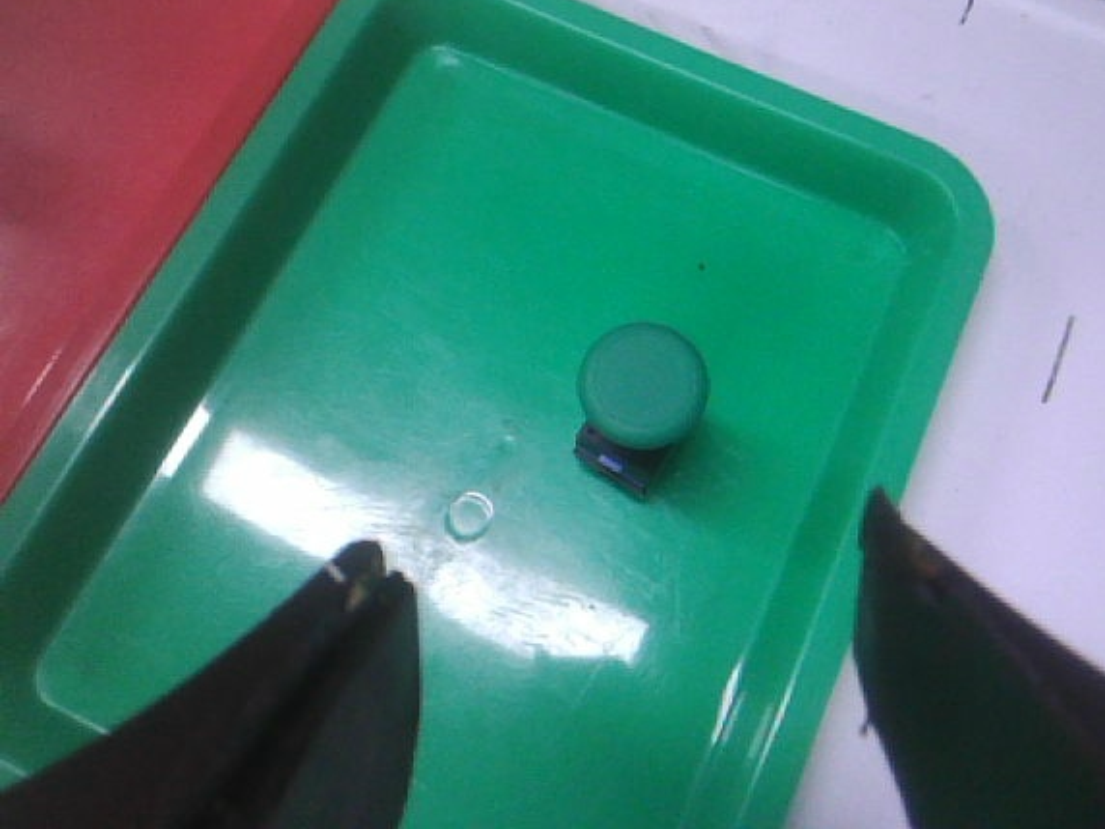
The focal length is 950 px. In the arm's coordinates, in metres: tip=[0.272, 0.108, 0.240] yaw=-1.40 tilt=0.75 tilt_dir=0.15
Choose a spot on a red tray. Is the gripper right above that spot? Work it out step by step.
Red tray: pixel (157, 18)
Spot straight below the gripper: (626, 689)
Gap right in the picture ≈ -0.186 m
Gap up in the picture ≈ 0.259 m
Picture right, in the arm's axes = (cos(yaw), sin(yaw)) = (cos(-1.40), sin(-1.40)) = (0.170, -0.985)
Picture up, in the arm's axes = (-sin(yaw), cos(yaw)) = (0.985, 0.170)
Move = gap right × picture right + gap up × picture up = -0.186 × (0.170, -0.985) + 0.259 × (0.985, 0.170) = (0.223, 0.227) m
Target = tip + move = (0.272, 0.108) + (0.223, 0.227) = (0.495, 0.335) m
Length of the move = √(0.223² + 0.227²) = 0.318 m
Lined up (within 0.02 m)? 0.318 ≥ 0.02, so no
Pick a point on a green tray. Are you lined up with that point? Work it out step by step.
Green tray: pixel (495, 172)
Spot straight below the gripper: (626, 689)
Gap right in the picture ≈ -0.048 m
Gap up in the picture ≈ 0.191 m
Picture right, in the arm's axes = (cos(yaw), sin(yaw)) = (cos(-1.40), sin(-1.40)) = (0.170, -0.985)
Picture up, in the arm's axes = (-sin(yaw), cos(yaw)) = (0.985, 0.170)
Move = gap right × picture right + gap up × picture up = -0.048 × (0.170, -0.985) + 0.191 × (0.985, 0.170) = (0.180, 0.080) m
Target = tip + move = (0.272, 0.108) + (0.180, 0.080) = (0.452, 0.188) m
Length of the move = √(0.180² + 0.080²) = 0.197 m
Lined up (within 0.02 m)? 0.197 ≥ 0.02, so no
